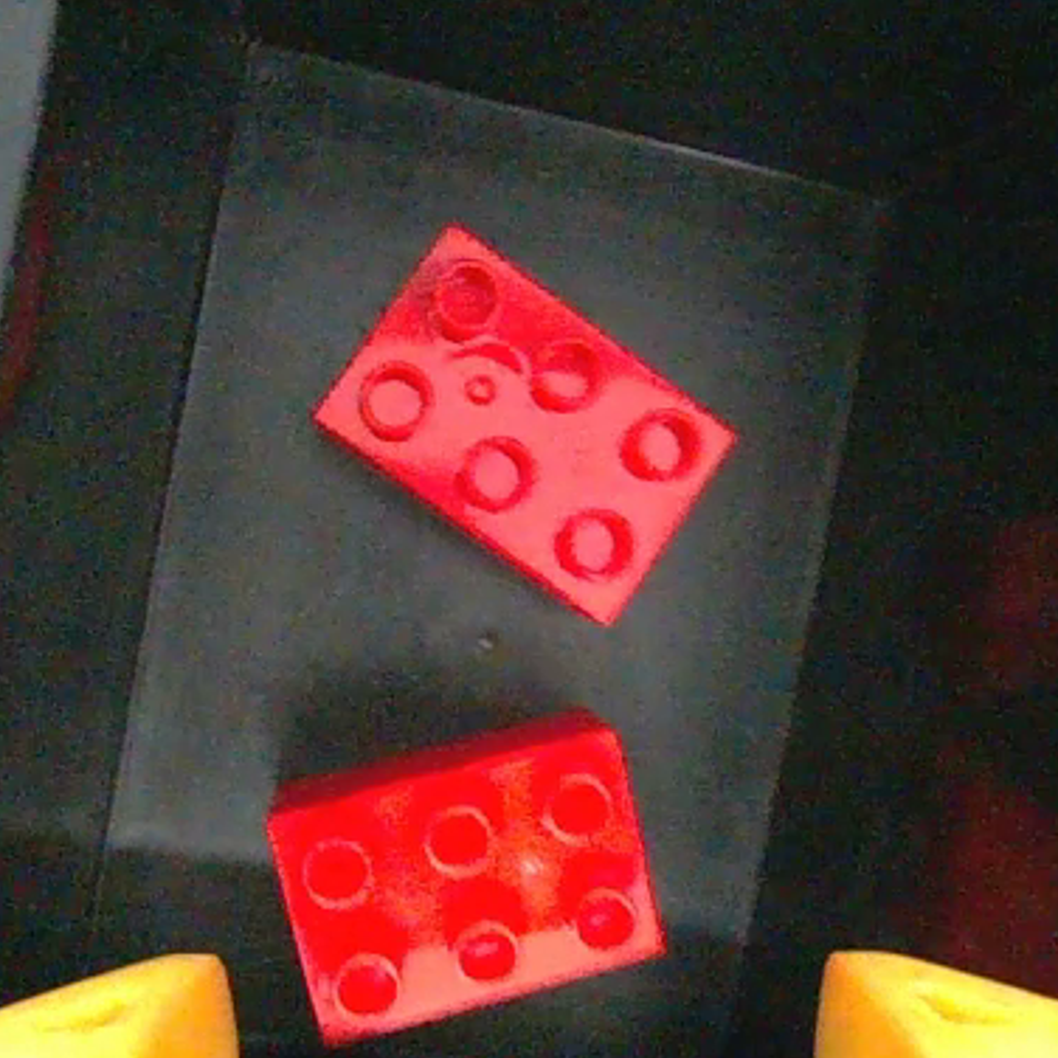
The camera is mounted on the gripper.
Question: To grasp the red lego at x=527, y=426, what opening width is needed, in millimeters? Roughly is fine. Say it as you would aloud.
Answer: Thirty-one millimetres

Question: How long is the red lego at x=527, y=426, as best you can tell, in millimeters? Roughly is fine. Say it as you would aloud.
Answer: Forty-eight millimetres

